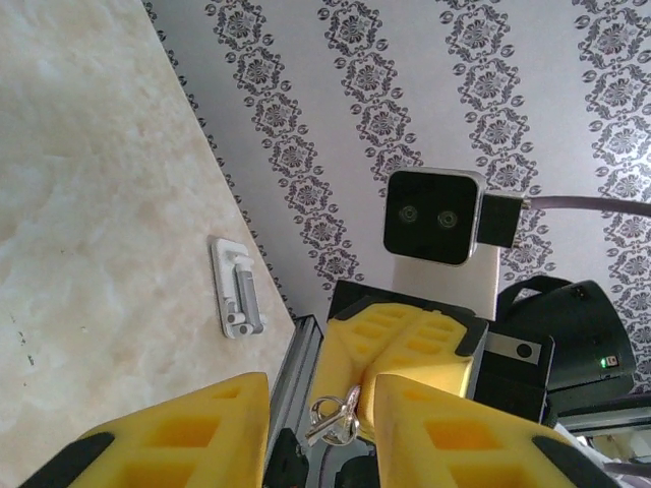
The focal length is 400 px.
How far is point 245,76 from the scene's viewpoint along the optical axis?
53.1cm

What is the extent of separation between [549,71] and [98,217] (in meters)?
0.506

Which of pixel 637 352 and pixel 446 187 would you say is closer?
pixel 446 187

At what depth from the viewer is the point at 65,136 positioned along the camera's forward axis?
297 mm

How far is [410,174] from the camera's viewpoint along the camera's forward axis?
187mm

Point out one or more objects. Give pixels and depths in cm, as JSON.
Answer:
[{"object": "key", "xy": [334, 417], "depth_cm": 11.5}]

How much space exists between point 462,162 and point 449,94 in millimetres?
89

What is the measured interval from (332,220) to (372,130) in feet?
0.460

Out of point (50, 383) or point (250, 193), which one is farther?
point (250, 193)

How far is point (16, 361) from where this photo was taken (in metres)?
0.224

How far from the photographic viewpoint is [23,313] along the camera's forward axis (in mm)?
235

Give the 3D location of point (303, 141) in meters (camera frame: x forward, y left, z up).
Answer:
(0.553, 0.021, 0.146)

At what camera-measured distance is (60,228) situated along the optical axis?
10.74 inches

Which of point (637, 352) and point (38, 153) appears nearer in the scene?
point (38, 153)

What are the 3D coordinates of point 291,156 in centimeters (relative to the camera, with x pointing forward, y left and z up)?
(56.3, 3.8, 12.8)

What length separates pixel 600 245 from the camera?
54.4cm

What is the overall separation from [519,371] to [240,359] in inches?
12.50

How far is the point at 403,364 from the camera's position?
11.9cm
